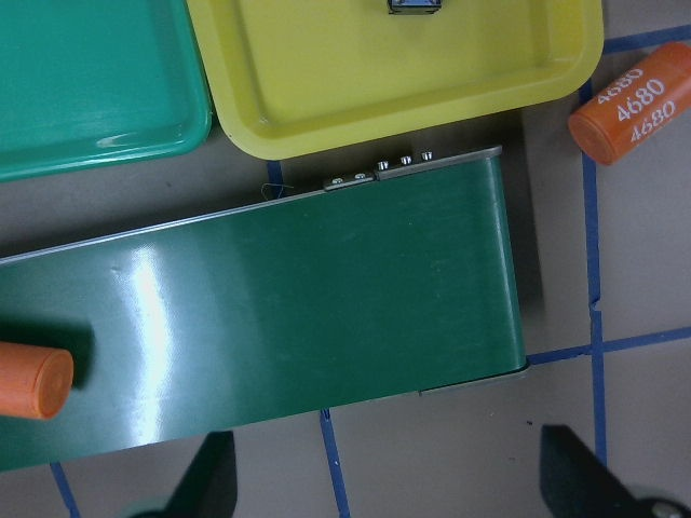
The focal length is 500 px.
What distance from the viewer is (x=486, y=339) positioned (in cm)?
34.3

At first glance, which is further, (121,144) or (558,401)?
(558,401)

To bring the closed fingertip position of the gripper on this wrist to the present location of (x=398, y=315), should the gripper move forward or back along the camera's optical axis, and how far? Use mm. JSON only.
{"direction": "forward", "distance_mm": 178}

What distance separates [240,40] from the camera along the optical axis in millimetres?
352

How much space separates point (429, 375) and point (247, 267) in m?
0.145

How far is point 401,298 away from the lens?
1.100ft

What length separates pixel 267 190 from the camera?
0.385 metres

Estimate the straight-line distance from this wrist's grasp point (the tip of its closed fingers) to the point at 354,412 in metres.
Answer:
0.287

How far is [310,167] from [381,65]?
0.296 feet

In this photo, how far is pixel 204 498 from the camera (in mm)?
115

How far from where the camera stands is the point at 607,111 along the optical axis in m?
0.341

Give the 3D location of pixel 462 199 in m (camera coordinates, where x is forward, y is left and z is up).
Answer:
(0.320, -0.073, 0.038)

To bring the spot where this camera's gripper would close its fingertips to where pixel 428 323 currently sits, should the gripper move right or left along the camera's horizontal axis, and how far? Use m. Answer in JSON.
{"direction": "right", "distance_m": 0.043}

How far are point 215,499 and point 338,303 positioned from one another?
0.215 metres

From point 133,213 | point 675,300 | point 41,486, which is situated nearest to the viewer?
point 133,213

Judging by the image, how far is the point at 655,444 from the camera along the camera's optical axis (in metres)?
0.453

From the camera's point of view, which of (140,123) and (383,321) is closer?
(383,321)

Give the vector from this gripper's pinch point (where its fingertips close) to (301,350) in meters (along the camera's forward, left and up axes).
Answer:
(0.183, 0.043, -0.005)

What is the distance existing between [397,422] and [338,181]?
0.231m

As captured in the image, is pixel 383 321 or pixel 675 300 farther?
pixel 675 300

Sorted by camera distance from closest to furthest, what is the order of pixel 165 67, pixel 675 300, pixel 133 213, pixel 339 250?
1. pixel 339 250
2. pixel 165 67
3. pixel 133 213
4. pixel 675 300

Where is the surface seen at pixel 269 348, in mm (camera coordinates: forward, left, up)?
(343, 54, -61)

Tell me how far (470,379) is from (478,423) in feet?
0.378

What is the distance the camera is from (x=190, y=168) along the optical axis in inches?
14.92

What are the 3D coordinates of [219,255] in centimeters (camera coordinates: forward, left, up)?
(32.7, 8.3, 0.3)

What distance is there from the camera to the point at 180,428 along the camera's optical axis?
1.169 ft

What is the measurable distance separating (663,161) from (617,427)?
9.23 inches
